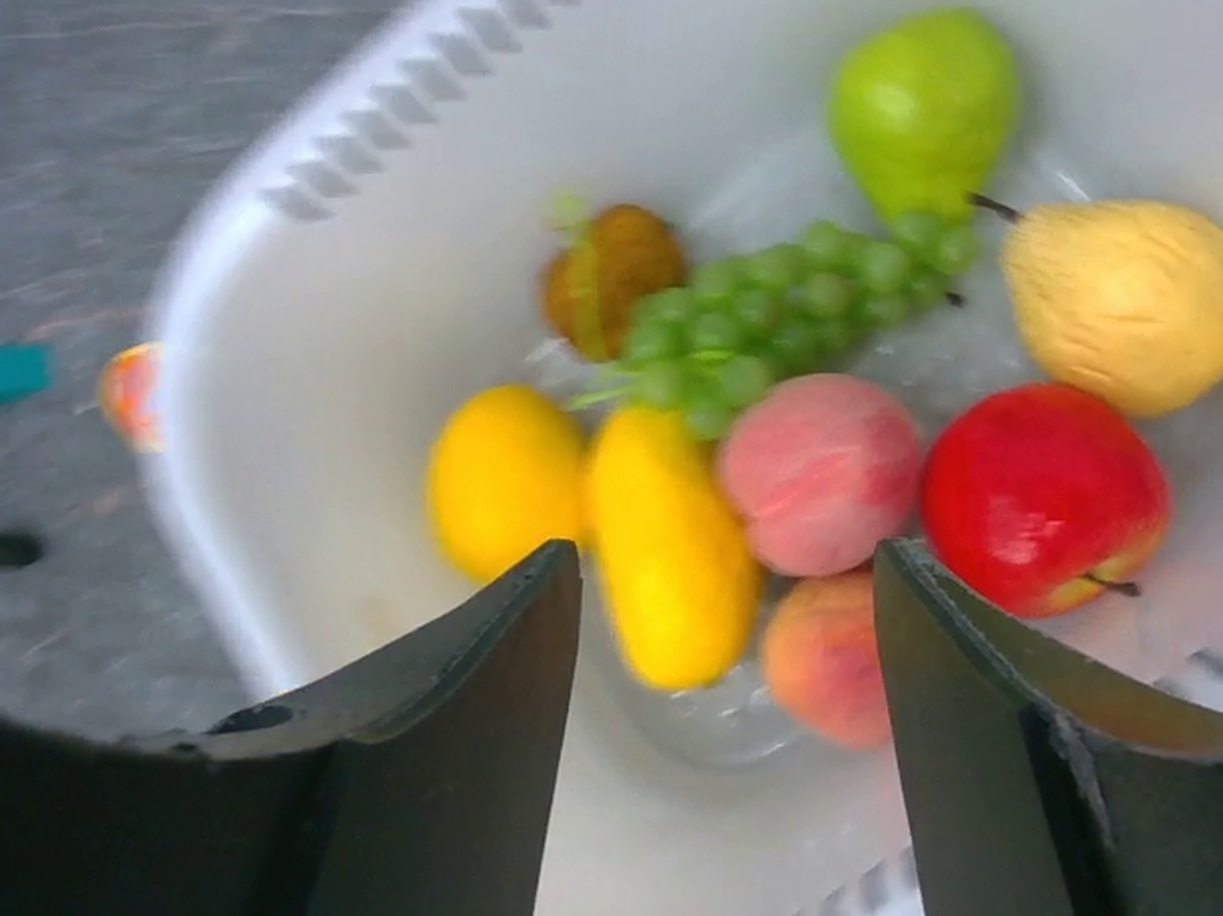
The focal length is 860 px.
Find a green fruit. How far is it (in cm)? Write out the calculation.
Location: (922, 118)
Edges: (830, 119), (1018, 113)
Apparent size = √((1018 − 830)² + (119 − 113)²) = 188 px
Real size ≈ 7.1 cm
Depth = focal length × real size / apparent size = 860 × 7.1 / 188 = 32.5 cm
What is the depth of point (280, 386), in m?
0.298
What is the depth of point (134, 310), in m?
0.467
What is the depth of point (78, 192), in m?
0.489
